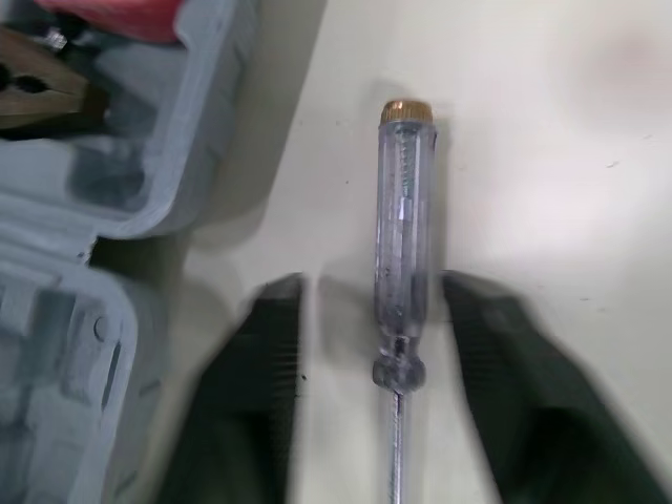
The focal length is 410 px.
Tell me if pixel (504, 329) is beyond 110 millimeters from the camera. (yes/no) no
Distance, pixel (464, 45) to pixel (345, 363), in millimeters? 86
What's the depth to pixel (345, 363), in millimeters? 106
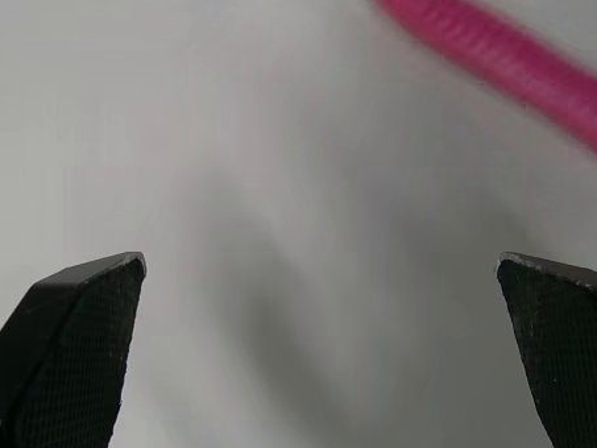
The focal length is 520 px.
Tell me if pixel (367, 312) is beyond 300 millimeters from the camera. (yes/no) no
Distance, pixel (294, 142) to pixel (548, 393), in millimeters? 105
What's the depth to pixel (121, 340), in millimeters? 87
